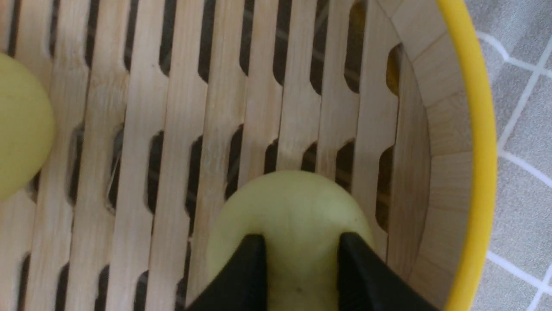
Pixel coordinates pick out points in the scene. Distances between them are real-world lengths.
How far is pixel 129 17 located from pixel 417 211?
12.6 centimetres

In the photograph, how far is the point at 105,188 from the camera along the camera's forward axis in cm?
14.0

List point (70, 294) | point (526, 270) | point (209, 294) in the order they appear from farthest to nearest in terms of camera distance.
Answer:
1. point (526, 270)
2. point (70, 294)
3. point (209, 294)

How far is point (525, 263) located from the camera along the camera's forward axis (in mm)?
177

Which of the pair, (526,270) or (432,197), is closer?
(432,197)

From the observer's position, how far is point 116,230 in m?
0.136

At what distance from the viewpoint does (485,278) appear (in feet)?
0.572

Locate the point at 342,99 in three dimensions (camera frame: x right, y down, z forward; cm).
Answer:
(2.1, -2.3, 14.3)

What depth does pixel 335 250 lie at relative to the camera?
0.366 feet

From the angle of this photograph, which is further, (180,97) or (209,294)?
(180,97)

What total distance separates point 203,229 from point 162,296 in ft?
0.087

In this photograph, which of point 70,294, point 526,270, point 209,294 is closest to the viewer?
point 209,294

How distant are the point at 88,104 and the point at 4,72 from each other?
0.027m

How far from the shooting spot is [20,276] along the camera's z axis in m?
0.138

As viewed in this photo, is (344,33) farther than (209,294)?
Yes

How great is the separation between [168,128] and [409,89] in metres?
0.089

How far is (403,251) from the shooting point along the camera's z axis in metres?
0.141

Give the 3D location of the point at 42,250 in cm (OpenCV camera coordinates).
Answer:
(-8.4, 3.1, 13.7)

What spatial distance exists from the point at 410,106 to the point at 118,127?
4.17 inches

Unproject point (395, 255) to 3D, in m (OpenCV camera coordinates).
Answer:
(0.040, 0.033, 0.141)

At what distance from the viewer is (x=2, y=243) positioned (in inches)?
5.41

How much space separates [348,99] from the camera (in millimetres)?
143
